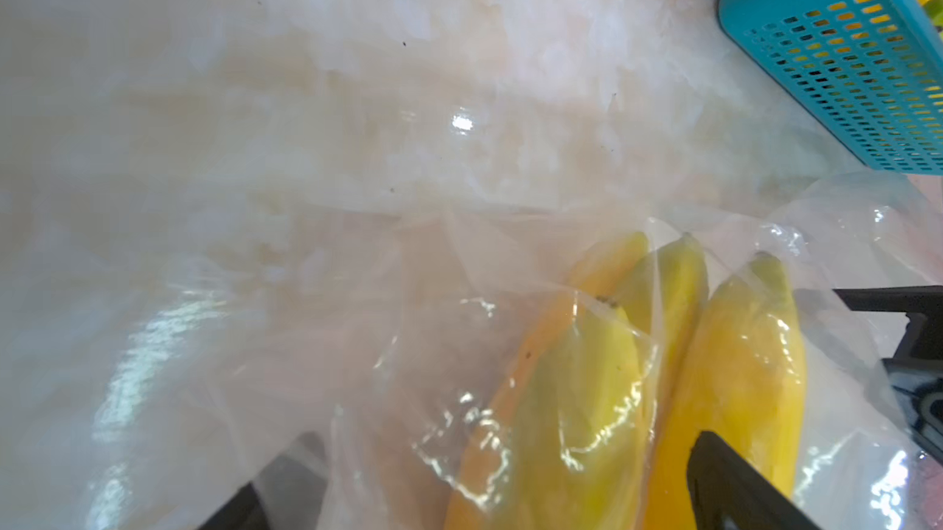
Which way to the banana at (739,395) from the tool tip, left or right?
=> I'm going with right.
